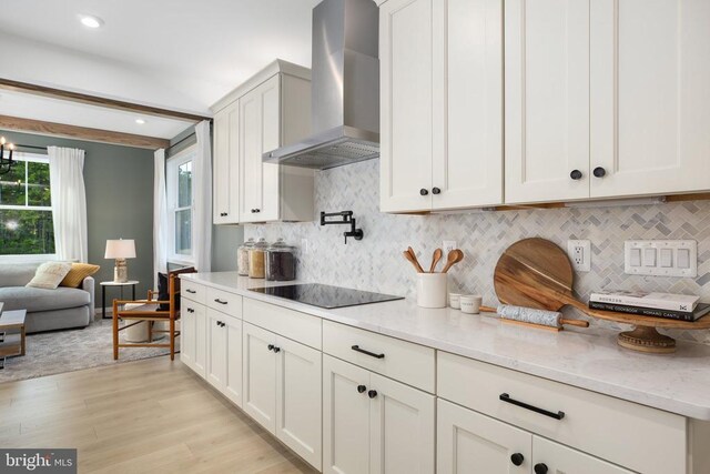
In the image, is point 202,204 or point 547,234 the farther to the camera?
point 202,204

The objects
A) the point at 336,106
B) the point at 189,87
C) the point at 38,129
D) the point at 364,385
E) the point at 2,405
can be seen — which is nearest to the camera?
the point at 364,385

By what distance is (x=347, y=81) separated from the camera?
2.31m

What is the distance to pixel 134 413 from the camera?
2756mm

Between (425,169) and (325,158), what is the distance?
95 cm

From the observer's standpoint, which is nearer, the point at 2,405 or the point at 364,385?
the point at 364,385

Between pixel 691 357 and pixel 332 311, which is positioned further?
pixel 332 311

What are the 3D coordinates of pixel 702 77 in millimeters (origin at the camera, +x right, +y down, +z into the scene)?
(900, -413, 1063)

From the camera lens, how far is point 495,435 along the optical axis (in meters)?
1.19

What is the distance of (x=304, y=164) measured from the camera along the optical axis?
2820mm

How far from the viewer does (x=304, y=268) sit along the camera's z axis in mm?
3154

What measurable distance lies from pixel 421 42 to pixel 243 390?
2183 mm

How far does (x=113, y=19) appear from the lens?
9.24 ft

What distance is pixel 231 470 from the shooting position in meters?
2.10

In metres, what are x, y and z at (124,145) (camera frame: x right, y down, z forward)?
(-3.61, -1.43, 6.45)

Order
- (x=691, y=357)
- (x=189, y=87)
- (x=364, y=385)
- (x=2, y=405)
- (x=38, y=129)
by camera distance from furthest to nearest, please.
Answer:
(x=38, y=129) > (x=189, y=87) > (x=2, y=405) > (x=364, y=385) > (x=691, y=357)

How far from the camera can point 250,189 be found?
3262 mm

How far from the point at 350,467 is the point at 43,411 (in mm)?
2329

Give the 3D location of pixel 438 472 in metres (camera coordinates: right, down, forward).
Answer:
(0.28, 0.78, 1.36)

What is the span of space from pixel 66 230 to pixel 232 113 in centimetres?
403

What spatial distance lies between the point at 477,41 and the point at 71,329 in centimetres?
562

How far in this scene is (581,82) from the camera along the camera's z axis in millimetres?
1288

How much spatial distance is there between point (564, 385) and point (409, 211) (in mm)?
1044
